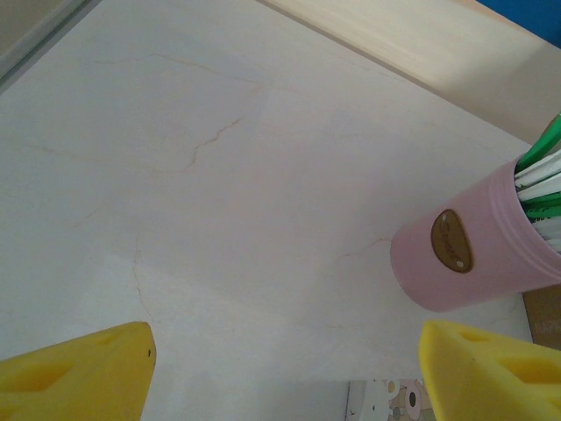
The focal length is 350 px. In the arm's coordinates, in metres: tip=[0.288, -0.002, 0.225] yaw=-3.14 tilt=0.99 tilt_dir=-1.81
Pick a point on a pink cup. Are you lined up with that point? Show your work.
Pink cup: pixel (476, 250)
Where the gripper would land if lowered straight down: (194, 376)
Gap right in the image: about 0.203 m
Gap up in the image: about 0.090 m
Image right, in the arm's axes = (cos(yaw), sin(yaw)) = (cos(-3.14), sin(-3.14)) = (-1.000, -0.002)
Image up, in the arm's axes = (-sin(yaw), cos(yaw)) = (0.002, -1.000)
Move = gap right * image right + gap up * image up = 0.203 * (-1.000, -0.002) + 0.090 * (0.002, -1.000) = (-0.203, -0.090) m
Target = tip + move = (0.288, -0.002) + (-0.203, -0.090) = (0.085, -0.092) m
Distance to move = sqrt((-0.203)^2 + (-0.090)^2) = 0.222 m
Lined up (within 0.02 m)? 0.222 >= 0.02, so no
